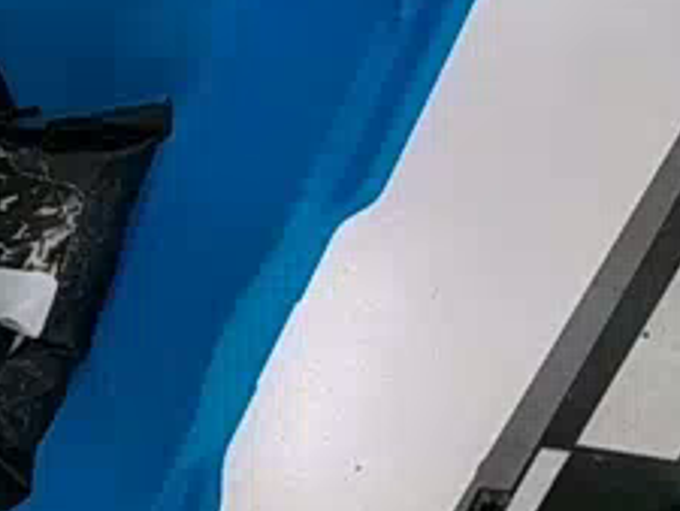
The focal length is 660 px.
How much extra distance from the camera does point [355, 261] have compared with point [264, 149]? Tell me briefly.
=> Looks like 3.5 inches.
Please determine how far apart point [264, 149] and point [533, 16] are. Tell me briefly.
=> About 5.3 inches.
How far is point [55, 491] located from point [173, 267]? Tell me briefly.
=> Around 3.6 inches, point to point.
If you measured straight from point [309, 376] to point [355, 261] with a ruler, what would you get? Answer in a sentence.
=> I get 2.0 inches.
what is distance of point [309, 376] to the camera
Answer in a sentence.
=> The depth is 10.5 inches.
